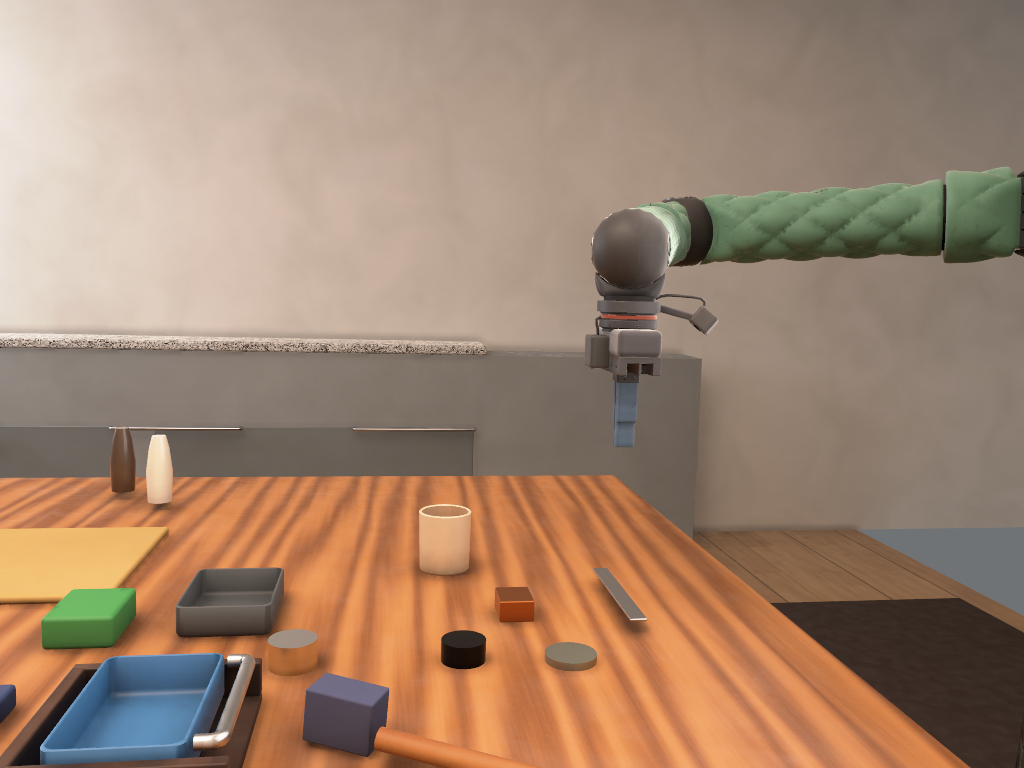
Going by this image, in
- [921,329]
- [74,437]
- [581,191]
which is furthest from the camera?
[921,329]

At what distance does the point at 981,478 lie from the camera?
14.473 ft

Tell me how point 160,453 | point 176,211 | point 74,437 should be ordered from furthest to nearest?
1. point 176,211
2. point 74,437
3. point 160,453

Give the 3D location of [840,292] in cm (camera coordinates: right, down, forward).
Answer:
(157.7, -43.9, 419.3)

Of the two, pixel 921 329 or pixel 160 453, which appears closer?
pixel 160 453

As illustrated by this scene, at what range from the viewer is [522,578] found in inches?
45.30

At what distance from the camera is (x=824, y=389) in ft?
13.898

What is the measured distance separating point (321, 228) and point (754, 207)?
2.776 meters

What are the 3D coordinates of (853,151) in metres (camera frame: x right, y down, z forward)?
(1.612, -1.098, 4.125)

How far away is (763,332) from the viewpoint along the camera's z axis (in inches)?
163.75

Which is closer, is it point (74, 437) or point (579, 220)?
point (74, 437)

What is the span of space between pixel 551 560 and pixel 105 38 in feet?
11.106

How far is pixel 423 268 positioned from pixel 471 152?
555 mm

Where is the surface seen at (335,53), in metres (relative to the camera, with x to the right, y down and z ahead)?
(-0.756, -1.416, 3.743)

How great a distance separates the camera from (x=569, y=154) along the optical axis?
393.4cm

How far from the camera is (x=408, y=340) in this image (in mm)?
3913

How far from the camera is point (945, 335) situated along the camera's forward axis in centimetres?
429.7

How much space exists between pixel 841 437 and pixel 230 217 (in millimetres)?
3032

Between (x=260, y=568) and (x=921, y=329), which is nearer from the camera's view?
(x=260, y=568)

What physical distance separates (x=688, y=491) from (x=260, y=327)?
79.68 inches

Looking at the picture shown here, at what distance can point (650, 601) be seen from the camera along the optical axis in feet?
3.535

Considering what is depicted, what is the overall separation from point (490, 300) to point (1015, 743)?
100.81 inches

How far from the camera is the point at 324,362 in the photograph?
3.604 m
